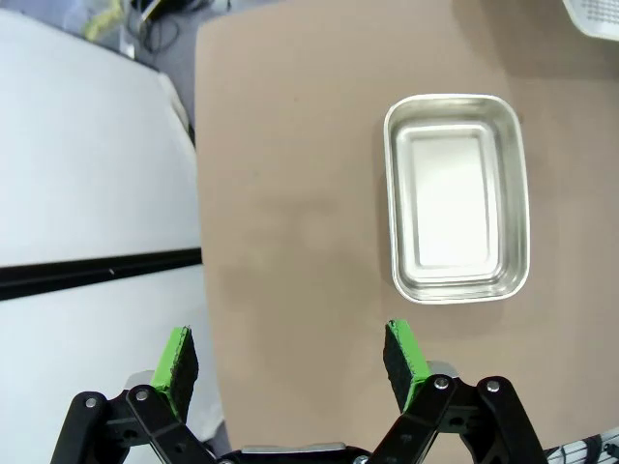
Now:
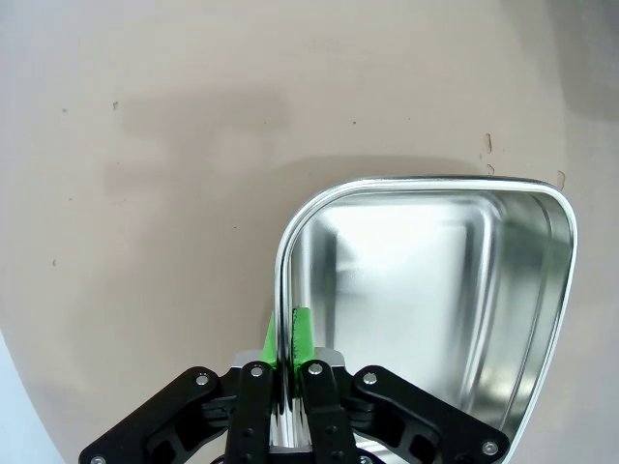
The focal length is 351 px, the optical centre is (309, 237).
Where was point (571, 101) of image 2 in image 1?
[518, 76]
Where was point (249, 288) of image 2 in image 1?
[361, 177]
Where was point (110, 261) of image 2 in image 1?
[290, 169]
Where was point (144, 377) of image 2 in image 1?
[299, 237]
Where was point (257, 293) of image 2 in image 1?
[365, 179]
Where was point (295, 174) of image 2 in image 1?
[380, 123]
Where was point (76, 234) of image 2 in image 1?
[272, 157]
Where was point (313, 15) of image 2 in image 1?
[381, 57]
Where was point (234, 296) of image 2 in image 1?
[354, 181]
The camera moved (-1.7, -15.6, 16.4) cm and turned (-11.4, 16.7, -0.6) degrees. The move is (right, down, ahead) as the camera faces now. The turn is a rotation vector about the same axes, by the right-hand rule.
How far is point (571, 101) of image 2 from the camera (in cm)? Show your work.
Same point in image 1: (518, 76)
Lens distortion: too large to triangulate
Depth ≈ 15.7 cm
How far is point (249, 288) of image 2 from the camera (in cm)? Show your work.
Same point in image 1: (361, 177)
Lens distortion: small
Corrected for the turn = (361, 177) rotated by (11.4, -16.7, 0.6) degrees = (259, 101)
Disparity in y = 101 - 288 = -187 px
Pixels from centre = 101 - 237 = -136 px
Depth = (focal length * move down - pixels from centre * move ahead) / disparity = (351 * (-15.6) - (-136) * 16.4) / (-187) = (-5475.6 - (-2230.4)) / (-187) = -3245.2 / (-187) = 17.4 cm
